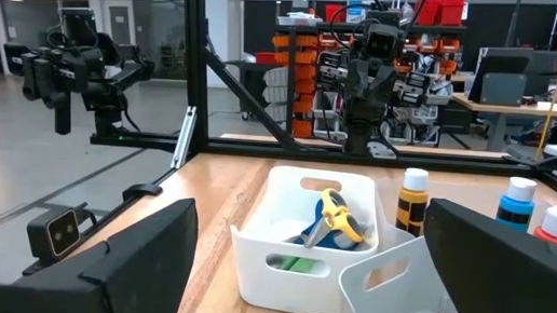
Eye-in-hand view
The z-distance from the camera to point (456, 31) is 80.7 in.
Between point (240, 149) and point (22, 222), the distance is 75.2 in.
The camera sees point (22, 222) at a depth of 79.4 in.
